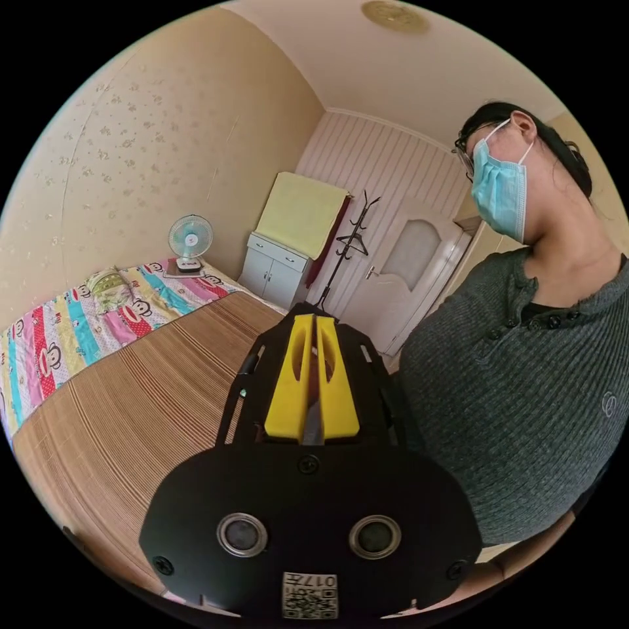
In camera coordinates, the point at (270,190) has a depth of two hundred seventy-nine centimetres.
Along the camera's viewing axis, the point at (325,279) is three hundred fifty-three centimetres out.
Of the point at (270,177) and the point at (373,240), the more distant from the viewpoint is the point at (373,240).
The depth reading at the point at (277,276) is three hundred fifteen centimetres.
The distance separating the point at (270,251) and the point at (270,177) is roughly one hundred thirty-six centimetres.
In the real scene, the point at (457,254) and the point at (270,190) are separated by three hundred seventy-eight centimetres, point to point.
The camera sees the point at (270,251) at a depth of three hundred two centimetres.
